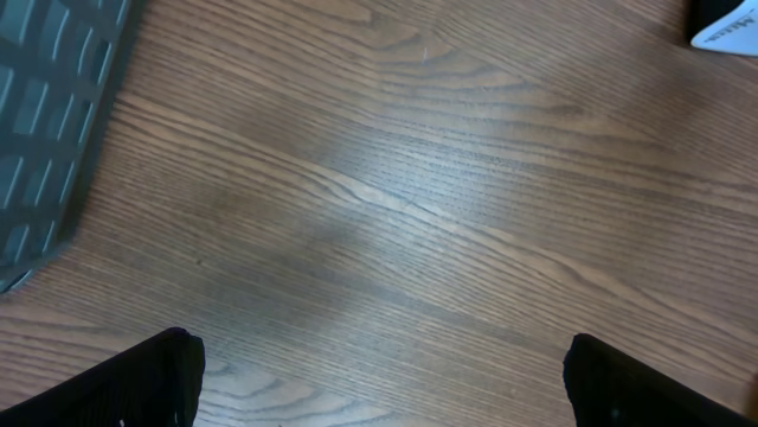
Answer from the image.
Where is the white barcode scanner at pixel (723,25) left-right relative to the gripper fingers, and how far?

Around 0.262 metres right.

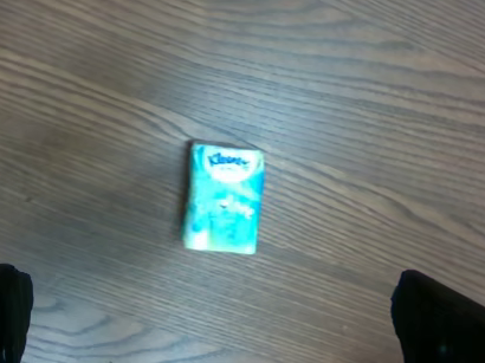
Where is the pale green packet at pixel (221,227) left-right relative to the gripper fingers, and how far?

Around 0.010 metres right.

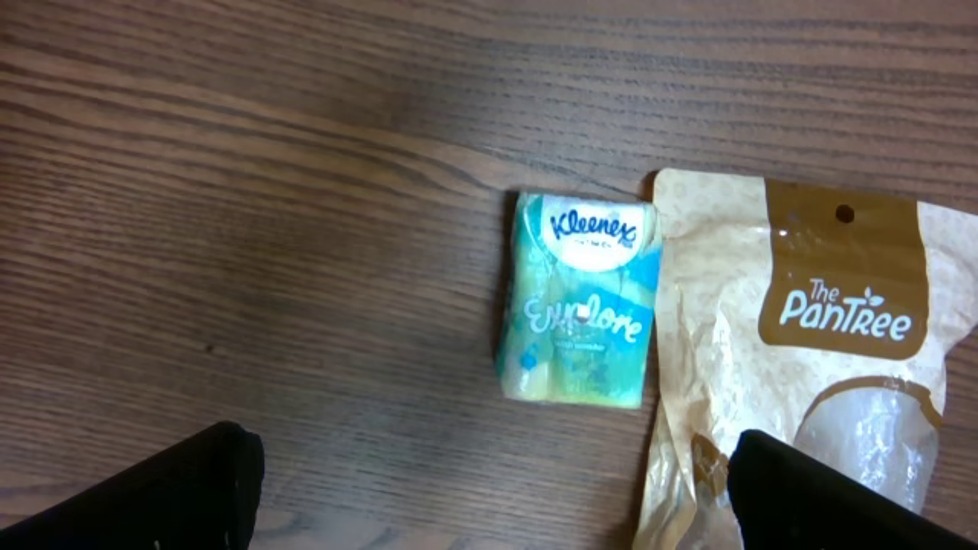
Where is the pale green packet at pixel (586,242) left-right relative to the gripper fingers, and how far?

Around 0.033 metres right.

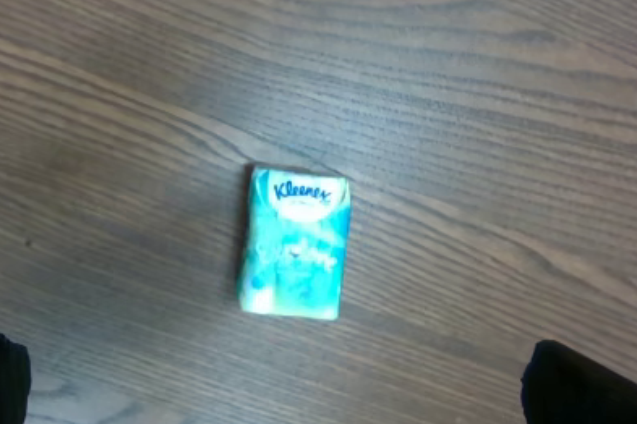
Where is the pale green packet at pixel (299,203) left-right relative to the gripper fingers, and how far?

Around 0.014 metres right.

